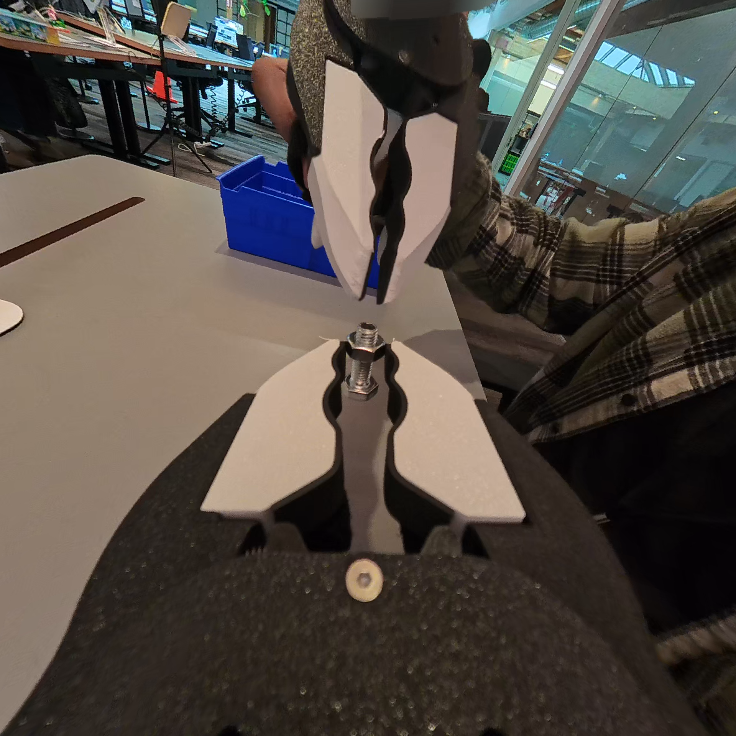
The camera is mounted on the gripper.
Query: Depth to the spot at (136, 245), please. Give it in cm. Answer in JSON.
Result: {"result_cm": 43.9}
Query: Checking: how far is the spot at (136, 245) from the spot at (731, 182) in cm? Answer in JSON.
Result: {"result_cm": 353.5}
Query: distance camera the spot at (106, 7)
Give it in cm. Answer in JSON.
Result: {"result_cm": 199.3}
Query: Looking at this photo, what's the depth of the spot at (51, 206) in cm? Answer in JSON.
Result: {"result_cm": 45.2}
